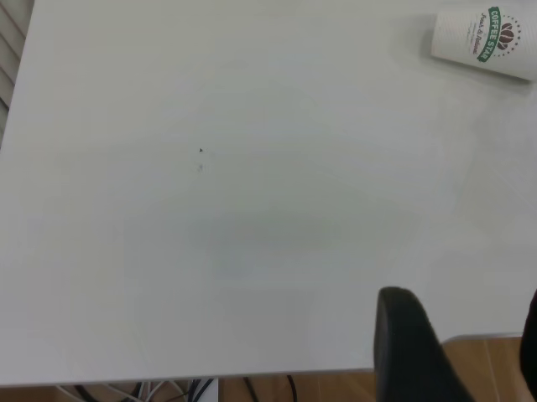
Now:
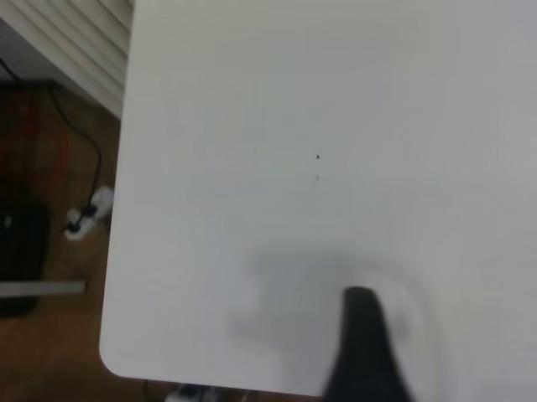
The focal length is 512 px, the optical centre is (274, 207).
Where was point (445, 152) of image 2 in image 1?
[318, 136]
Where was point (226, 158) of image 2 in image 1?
[115, 152]
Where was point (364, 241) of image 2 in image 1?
[251, 214]
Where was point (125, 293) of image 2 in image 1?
out of view
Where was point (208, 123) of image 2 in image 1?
[98, 123]
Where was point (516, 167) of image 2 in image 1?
[379, 145]
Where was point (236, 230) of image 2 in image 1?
[123, 215]
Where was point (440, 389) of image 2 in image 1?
[333, 346]
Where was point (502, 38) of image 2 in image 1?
[355, 52]
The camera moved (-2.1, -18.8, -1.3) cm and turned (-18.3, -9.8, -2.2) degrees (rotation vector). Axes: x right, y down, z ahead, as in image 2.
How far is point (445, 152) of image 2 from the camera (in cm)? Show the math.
In image 1: (318, 136)
Lens distortion: small
With the camera's turn undone = (318, 136) rotated by (18.3, 9.8, 2.2) degrees = (425, -47)
Shift in y = -47 - 152 = -199 px
Pixels from centre = -47 - 207 = -254 px
Depth = (focal length × move down - pixels from centre × move ahead) / shift = (512 × (-18.8) - (-254) × (-1.3)) / (-199) = (-9625.6 - 330.2) / (-199) = -9955.8 / (-199) = 50.0 cm
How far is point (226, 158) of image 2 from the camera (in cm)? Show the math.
In image 1: (115, 152)
Lens distortion: small
With the camera's turn undone = (115, 152) rotated by (18.3, 9.8, 2.2) degrees = (203, -25)
Shift in y = -25 - 158 = -183 px
Pixels from centre = -25 - 207 = -232 px
Depth = (focal length × move down - pixels from centre × move ahead) / shift = (512 × (-18.8) - (-232) × (-1.3)) / (-183) = (-9625.6 - 301.6) / (-183) = -9927.2 / (-183) = 54.2 cm
